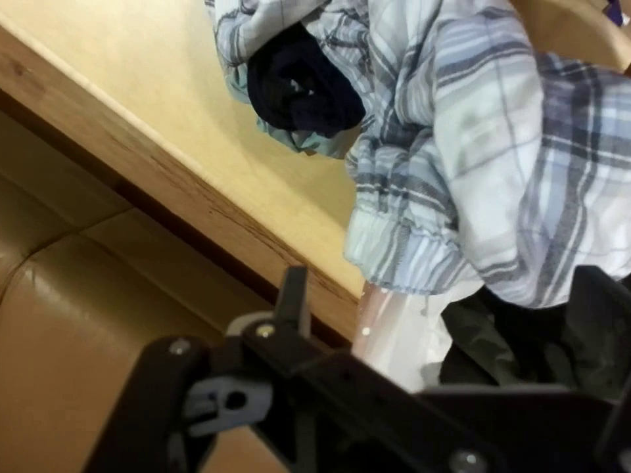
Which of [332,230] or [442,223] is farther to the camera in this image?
[332,230]

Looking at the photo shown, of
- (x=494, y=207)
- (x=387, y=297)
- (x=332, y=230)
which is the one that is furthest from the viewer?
(x=332, y=230)

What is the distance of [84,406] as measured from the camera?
2.904ft

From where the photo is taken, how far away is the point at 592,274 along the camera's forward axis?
0.14 m

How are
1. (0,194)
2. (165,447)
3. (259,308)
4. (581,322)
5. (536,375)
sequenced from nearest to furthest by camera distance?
(165,447) → (581,322) → (536,375) → (0,194) → (259,308)

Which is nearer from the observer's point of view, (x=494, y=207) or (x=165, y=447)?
(x=165, y=447)

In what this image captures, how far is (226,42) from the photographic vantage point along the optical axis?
0.52 metres

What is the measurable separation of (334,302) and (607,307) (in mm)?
1153

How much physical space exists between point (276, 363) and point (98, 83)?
0.71 metres

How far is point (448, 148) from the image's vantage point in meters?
0.23

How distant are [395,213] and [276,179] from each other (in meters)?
0.46

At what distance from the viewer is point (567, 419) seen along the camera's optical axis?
0.09 meters

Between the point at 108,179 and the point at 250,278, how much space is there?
43.4 centimetres

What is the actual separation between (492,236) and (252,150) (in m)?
0.52

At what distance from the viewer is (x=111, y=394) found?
0.87 metres

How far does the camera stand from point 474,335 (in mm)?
451

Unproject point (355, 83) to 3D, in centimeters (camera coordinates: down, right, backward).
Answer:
(-15.9, 4.2, -49.7)

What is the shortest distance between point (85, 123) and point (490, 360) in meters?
1.14

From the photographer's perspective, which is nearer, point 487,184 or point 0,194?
point 487,184

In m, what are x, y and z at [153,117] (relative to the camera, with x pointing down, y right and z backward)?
(-0.168, -0.227, -0.702)

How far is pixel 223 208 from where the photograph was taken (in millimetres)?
1208

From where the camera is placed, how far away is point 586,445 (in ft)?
0.26

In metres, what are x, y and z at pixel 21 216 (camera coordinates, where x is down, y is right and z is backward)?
(-0.036, -0.518, -0.897)
